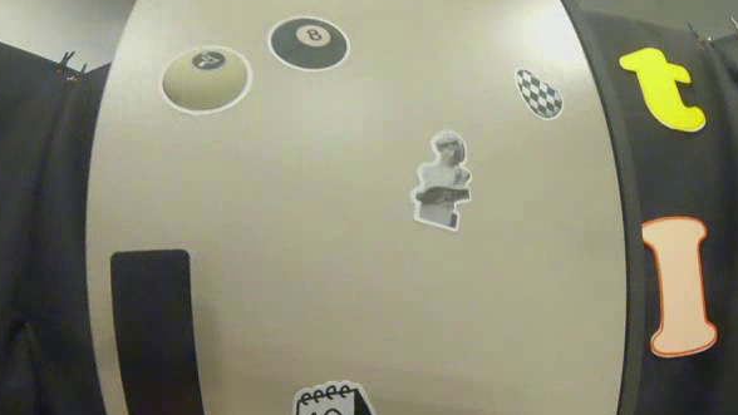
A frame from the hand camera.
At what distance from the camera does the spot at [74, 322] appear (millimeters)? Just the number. 624
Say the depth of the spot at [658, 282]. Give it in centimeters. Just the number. 61.8
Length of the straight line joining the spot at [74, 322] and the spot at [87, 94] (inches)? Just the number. 23.9
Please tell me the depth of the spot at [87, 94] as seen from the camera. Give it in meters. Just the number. 0.790
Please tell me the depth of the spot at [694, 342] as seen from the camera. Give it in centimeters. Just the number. 56.6
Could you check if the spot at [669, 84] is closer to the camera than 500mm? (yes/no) no
